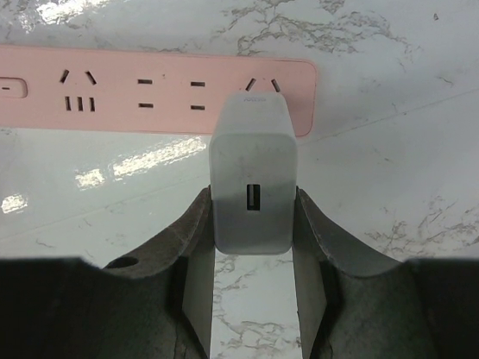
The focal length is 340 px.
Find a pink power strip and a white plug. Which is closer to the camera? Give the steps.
Pink power strip: pixel (38, 87), depth ≈ 17.6 cm
White plug: pixel (253, 147), depth ≈ 11.8 cm
Depths: 11.8 < 17.6
Closer: white plug
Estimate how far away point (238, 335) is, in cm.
26.6
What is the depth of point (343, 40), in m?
0.204
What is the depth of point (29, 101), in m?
0.178
